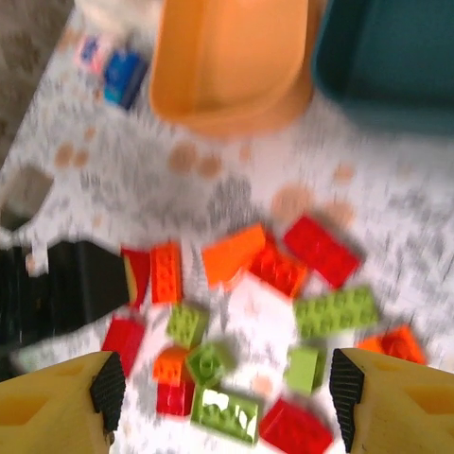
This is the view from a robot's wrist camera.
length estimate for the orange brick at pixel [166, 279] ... 6.1 cm.
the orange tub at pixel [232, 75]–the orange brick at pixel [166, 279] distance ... 23.4 cm.
